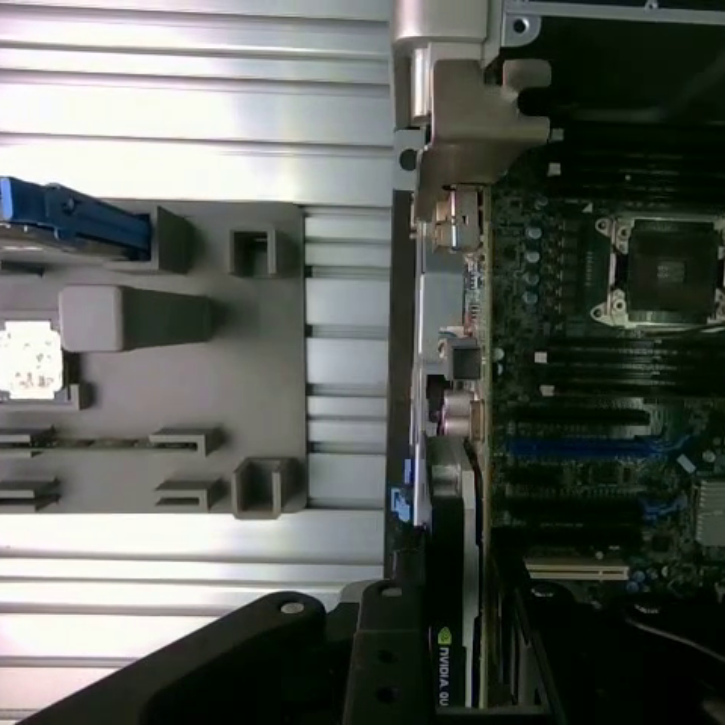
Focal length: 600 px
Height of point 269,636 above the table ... 31 cm
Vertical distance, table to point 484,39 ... 16 cm
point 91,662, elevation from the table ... 0 cm
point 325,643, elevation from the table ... 31 cm
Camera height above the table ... 40 cm
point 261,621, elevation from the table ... 31 cm
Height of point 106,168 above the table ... 0 cm
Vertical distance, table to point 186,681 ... 32 cm
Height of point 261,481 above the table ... 2 cm
